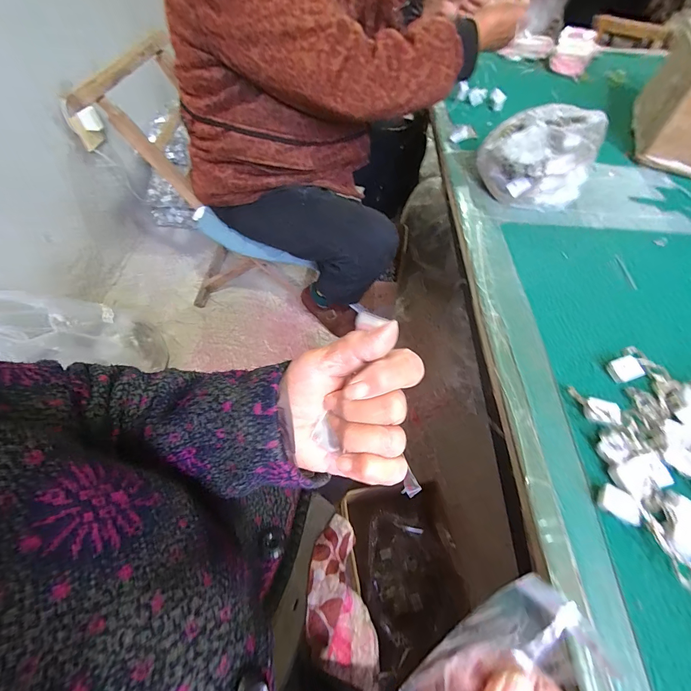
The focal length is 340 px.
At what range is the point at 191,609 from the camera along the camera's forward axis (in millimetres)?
174

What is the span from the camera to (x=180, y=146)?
3.915ft

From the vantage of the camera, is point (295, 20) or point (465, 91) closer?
point (295, 20)

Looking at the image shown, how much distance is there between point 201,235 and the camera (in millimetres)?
1313

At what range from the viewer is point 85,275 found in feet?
3.400

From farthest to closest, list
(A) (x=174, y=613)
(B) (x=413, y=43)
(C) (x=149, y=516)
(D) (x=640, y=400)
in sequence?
1. (B) (x=413, y=43)
2. (D) (x=640, y=400)
3. (C) (x=149, y=516)
4. (A) (x=174, y=613)

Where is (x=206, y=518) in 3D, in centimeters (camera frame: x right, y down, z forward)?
(-9.2, 11.4, 22.5)

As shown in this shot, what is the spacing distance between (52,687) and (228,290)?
1127mm

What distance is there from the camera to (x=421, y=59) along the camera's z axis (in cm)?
51.8

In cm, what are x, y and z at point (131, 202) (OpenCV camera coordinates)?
(-77.9, -52.1, 123.9)

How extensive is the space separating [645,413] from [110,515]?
1.455ft

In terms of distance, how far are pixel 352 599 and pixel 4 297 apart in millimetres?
809

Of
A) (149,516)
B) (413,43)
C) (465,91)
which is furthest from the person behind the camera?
(465,91)

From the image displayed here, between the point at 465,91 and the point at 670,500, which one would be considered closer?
the point at 670,500

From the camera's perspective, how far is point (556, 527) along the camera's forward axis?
28.5 centimetres

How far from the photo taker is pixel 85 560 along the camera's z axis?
0.158m

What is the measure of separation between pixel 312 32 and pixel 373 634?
82.3cm

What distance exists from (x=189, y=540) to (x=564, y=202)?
61.9cm

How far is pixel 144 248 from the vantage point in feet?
4.163

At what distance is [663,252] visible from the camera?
0.482m

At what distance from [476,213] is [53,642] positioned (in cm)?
58.3

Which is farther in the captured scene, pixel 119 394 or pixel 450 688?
pixel 119 394

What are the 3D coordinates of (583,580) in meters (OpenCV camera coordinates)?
(0.184, 0.182, 0.264)
